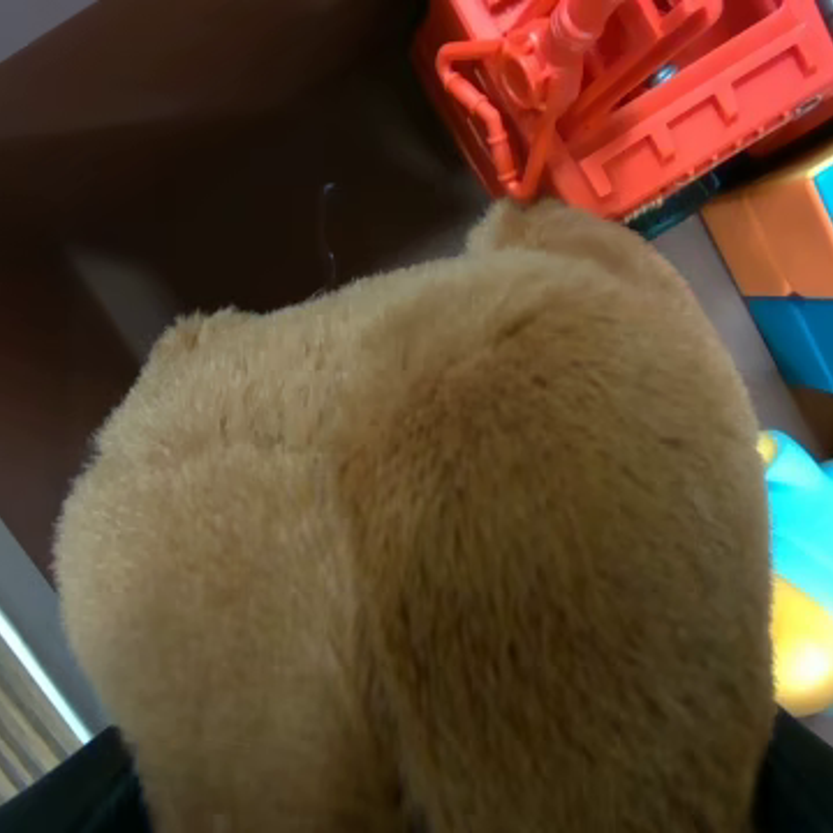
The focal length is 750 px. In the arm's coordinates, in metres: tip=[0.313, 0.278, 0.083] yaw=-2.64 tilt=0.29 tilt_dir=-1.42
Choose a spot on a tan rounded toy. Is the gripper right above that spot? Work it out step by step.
Tan rounded toy: pixel (413, 565)
Where the gripper would land: (428, 498)
Error right in the image: about -0.007 m
Error up in the image: about 0.027 m, after correcting for the viewing angle (in raw pixels, the point is below the landing spot)
Image right, in the arm's axes = (cos(yaw), sin(yaw)) = (cos(-2.64), sin(-2.64)) = (-0.877, -0.481)
Image up, in the arm's axes = (-sin(yaw), cos(yaw)) = (0.481, -0.877)
Move = error right * image right + error up * image up = -0.007 * (-0.877, -0.481) + 0.027 * (0.481, -0.877) = (0.019, -0.020) m
New position = tip + move = (0.313, 0.278) + (0.019, -0.020) = (0.332, 0.258) m
Distance to move = sqrt(0.019^2 + (-0.020)^2) = 0.028 m
Lined up (within 0.02 m)? 0.028 >= 0.02, so no
